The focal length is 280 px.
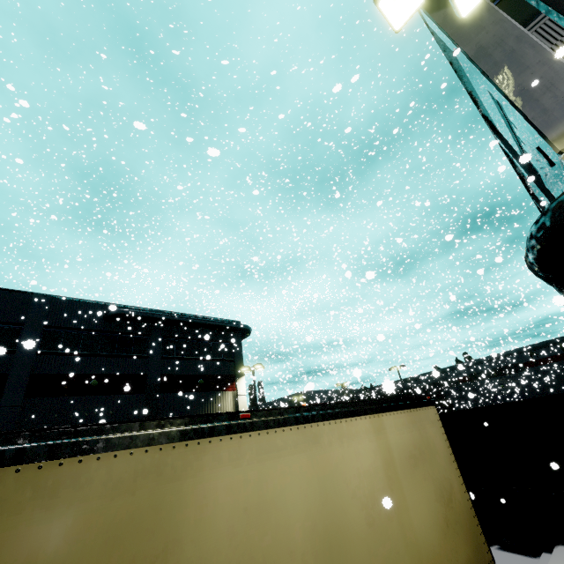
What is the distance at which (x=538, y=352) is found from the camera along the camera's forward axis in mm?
47188

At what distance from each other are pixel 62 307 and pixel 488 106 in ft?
91.3

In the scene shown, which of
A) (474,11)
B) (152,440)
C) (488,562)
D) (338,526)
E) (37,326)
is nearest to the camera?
(152,440)

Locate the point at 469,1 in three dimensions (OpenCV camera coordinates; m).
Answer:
(3.32, -4.98, 5.00)

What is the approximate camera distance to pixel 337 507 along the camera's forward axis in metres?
3.39

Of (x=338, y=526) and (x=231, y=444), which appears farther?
(x=338, y=526)

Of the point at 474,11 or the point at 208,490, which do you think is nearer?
the point at 208,490

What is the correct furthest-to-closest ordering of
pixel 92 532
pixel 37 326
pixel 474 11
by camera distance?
pixel 37 326
pixel 474 11
pixel 92 532

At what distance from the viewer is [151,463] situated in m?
2.45

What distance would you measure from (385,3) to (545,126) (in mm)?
4004

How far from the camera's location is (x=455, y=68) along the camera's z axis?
10.9 m

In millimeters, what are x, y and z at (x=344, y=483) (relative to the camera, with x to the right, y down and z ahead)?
(796, 2580, 3613)

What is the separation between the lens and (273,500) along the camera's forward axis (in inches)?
116

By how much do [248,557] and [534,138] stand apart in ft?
30.3

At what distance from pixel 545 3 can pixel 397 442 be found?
5982 mm

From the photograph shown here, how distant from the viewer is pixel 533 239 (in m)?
5.23

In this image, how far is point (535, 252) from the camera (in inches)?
209

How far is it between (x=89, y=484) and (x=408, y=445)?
4648mm

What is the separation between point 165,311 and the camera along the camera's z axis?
25.5 m

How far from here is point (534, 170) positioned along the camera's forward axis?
484 inches

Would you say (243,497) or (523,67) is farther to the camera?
(523,67)

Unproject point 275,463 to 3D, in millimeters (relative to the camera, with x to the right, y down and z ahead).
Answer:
(-74, 2034, 3152)

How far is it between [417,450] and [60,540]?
16.4 ft
